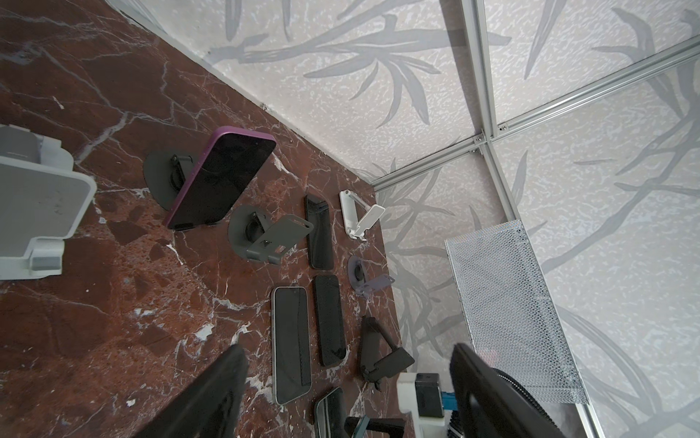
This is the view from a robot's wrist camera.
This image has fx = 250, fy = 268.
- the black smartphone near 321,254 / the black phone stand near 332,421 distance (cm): 26
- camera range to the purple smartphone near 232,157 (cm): 24
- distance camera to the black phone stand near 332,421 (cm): 40
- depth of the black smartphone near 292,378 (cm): 36
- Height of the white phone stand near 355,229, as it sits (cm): 9
